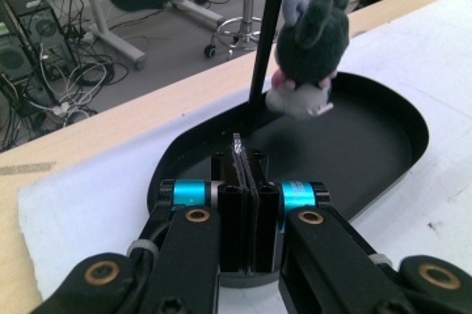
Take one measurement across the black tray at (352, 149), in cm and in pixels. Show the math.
Physical size: about 24.1 cm
Edge pixels: (178, 137), (424, 150)
Size in the image = sqrt((424 - 178)^2 + (150 - 137)^2) = 246 px
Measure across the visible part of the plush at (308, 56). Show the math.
Physical size: about 5.1 cm
Edge pixels: (275, 51), (339, 62)
Size in the image = sqrt((339 - 275)^2 + (62 - 51)^2) = 65 px
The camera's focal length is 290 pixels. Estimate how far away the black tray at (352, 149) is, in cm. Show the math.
Distance = focal length * physical size / size in the image = 290 * 24.1 / 246 = 28.4 cm
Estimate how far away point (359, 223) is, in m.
0.250
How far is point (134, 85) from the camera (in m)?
1.442
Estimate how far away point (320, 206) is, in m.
0.081
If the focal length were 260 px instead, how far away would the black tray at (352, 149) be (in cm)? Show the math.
Distance = focal length * physical size / size in the image = 260 * 24.1 / 246 = 25.5 cm
